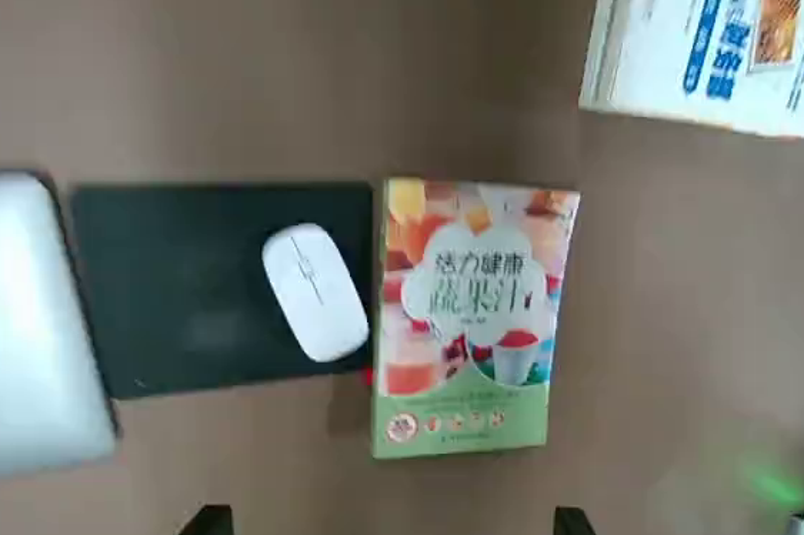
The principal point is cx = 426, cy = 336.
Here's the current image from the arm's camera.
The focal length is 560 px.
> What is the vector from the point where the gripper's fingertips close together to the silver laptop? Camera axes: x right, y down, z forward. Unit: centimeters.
(-27.3, 0.3, 24.3)
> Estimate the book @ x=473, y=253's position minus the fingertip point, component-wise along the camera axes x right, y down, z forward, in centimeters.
(4.8, -12.1, 31.7)
